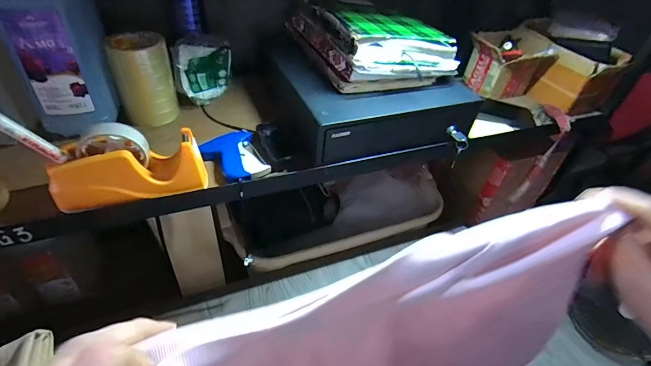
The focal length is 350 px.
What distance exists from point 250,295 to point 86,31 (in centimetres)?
55.0

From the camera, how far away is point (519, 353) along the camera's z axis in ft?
1.408

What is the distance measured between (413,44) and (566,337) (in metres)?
0.643

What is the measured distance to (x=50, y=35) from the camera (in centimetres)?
48.9

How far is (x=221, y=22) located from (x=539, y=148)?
80.3cm

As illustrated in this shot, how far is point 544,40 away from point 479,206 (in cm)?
42.3

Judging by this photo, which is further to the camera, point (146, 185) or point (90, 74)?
point (90, 74)

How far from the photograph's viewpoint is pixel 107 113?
1.999 feet

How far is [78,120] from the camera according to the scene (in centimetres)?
58.4

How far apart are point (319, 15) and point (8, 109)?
0.540 metres

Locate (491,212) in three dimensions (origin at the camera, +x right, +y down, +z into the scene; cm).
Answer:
(43.5, 7.7, 91.8)

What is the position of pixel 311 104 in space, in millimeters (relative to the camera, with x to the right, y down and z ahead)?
(-24, -130, 570)

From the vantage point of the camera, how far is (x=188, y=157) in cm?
49.5

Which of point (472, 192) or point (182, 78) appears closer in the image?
point (182, 78)

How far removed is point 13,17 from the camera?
45.9cm

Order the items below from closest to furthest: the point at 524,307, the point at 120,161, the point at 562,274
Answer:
the point at 562,274, the point at 524,307, the point at 120,161

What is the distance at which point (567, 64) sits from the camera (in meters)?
0.787

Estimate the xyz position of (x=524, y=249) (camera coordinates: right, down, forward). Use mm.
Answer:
(138, 46, 244)

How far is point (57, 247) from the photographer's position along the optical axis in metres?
0.770

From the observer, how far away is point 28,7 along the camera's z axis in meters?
0.459

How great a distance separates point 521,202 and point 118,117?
3.177 ft

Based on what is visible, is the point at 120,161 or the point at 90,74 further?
the point at 90,74

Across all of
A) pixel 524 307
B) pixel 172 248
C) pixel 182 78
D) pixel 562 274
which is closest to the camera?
pixel 562 274
